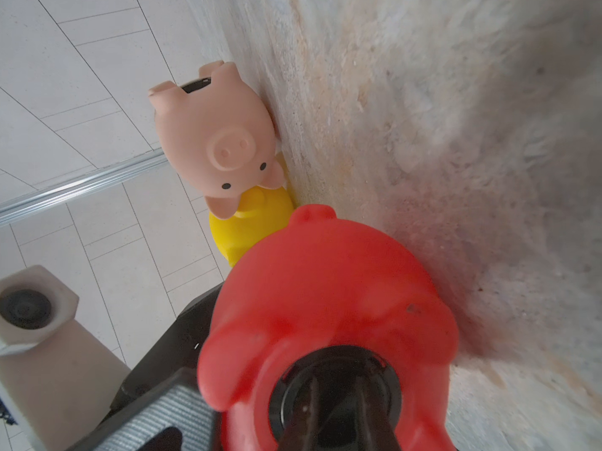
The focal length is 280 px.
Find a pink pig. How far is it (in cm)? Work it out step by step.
Position in the image: (214, 124)
Endpoints: (170, 162), (268, 114)
Size in the image = sqrt((268 - 170)^2 + (162 - 114)^2) = 109 px
True size: about 9.2 cm
Depth = focal length * true size / size in the image = 280 * 9.2 / 109 = 23.6 cm
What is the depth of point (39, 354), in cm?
13.6
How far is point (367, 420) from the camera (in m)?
0.075
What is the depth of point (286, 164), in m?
0.309
